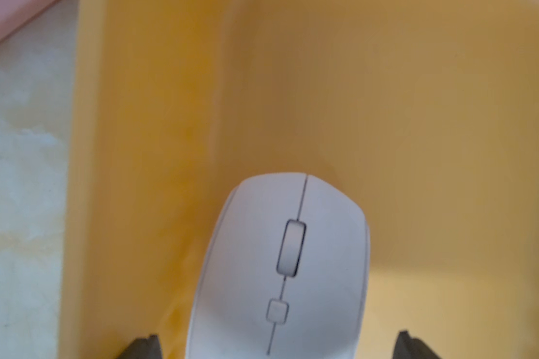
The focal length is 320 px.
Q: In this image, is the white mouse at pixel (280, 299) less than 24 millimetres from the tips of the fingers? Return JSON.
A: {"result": true}
